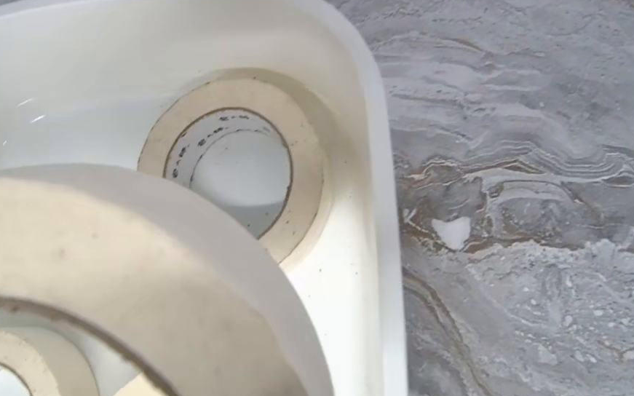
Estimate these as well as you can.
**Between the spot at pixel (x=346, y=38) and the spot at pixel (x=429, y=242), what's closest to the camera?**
spot at pixel (x=346, y=38)

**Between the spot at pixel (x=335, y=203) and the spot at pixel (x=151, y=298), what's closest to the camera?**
spot at pixel (x=151, y=298)

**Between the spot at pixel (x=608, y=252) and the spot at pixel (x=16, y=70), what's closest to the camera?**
spot at pixel (x=608, y=252)

